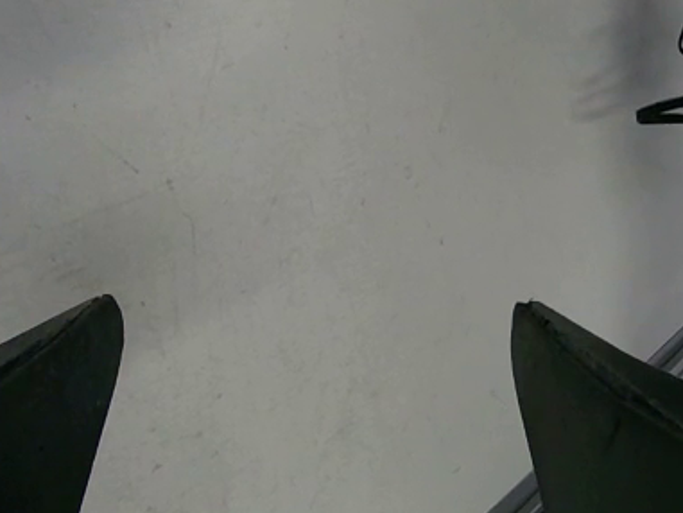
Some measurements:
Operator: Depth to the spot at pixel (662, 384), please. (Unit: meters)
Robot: 0.097
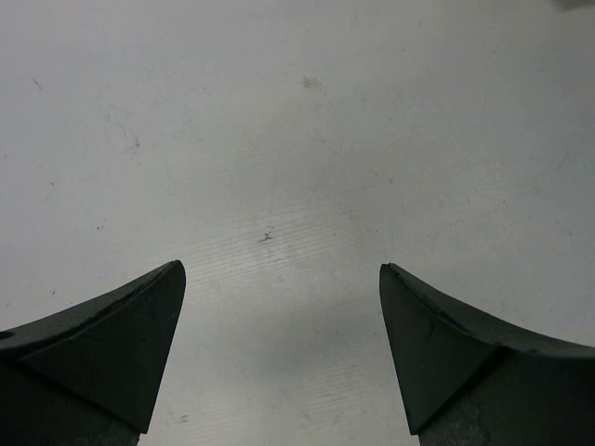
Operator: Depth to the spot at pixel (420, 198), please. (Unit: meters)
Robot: 0.368
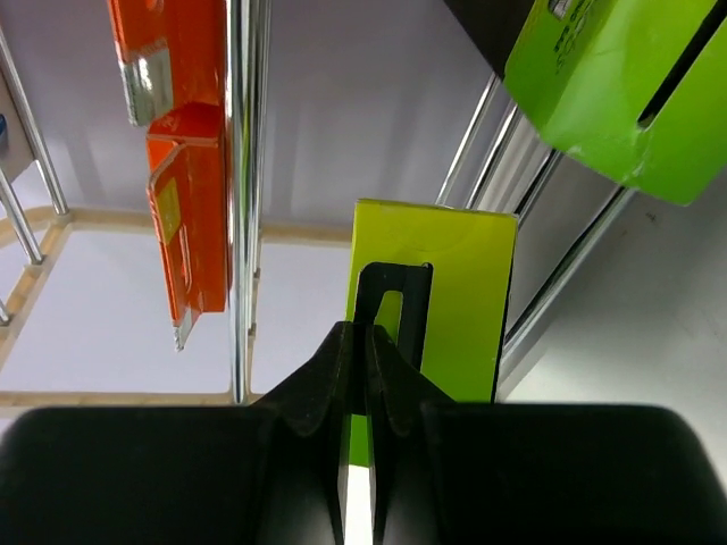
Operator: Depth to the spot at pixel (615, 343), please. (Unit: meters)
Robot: 0.222
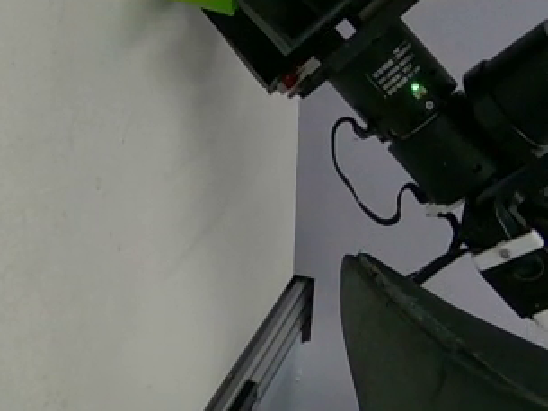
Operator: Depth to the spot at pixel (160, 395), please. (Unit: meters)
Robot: 0.544
